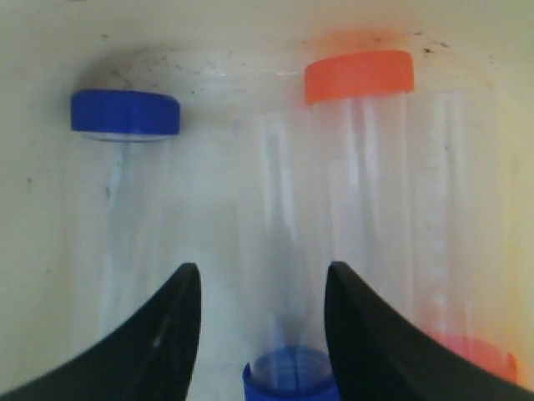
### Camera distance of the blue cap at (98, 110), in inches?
4.8 in

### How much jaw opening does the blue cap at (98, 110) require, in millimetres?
13 mm

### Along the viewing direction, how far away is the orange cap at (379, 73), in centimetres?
13.1 cm

